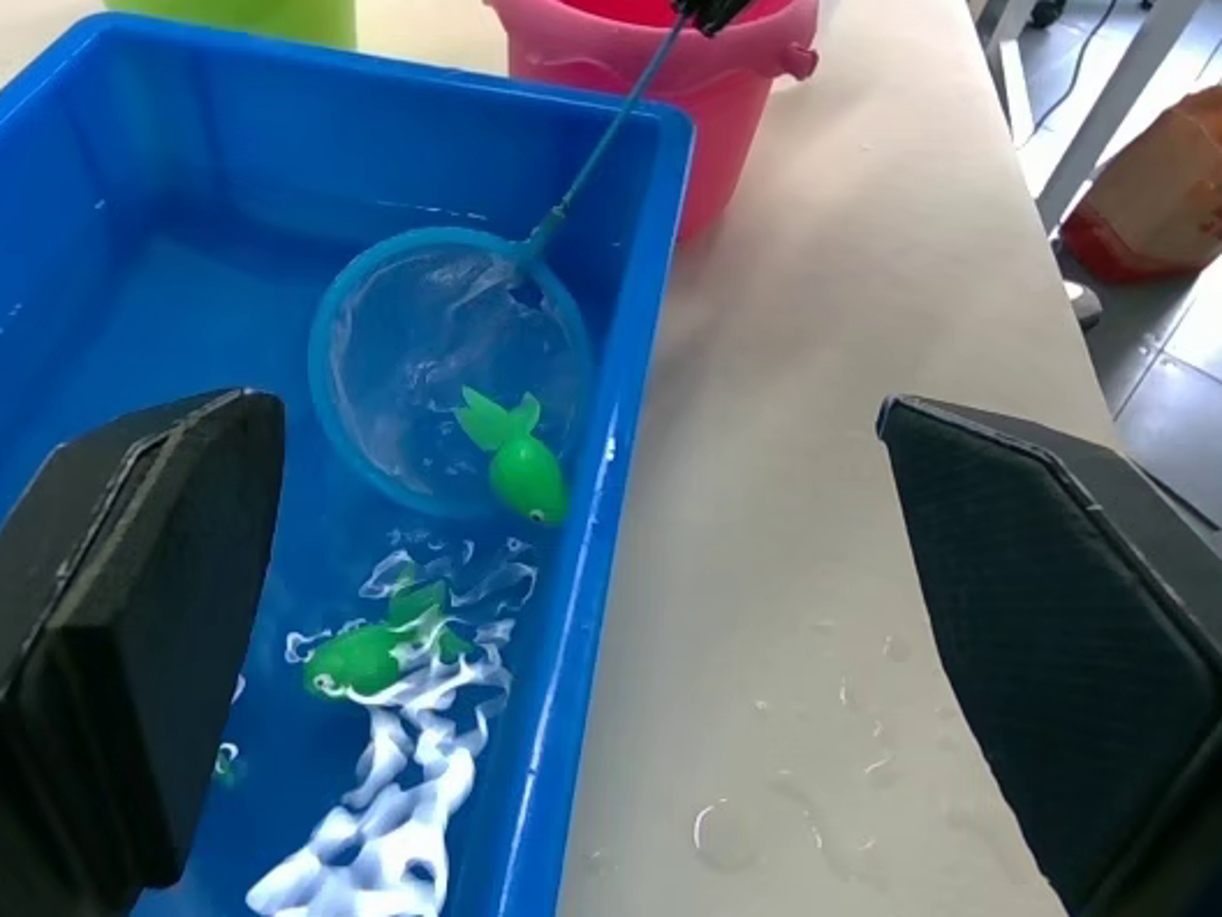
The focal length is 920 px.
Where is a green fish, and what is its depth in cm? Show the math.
Position in the image: (355, 661)
Edges: (303, 669), (439, 612)
Size in the image = √((439 − 303)² + (669 − 612)²) = 147 px
Real size ≈ 3.4 cm
Depth = focal length × real size / size in the image = 920 × 3.4 / 147 = 21.3 cm
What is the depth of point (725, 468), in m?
0.286
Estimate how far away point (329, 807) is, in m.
0.201
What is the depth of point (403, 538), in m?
0.240
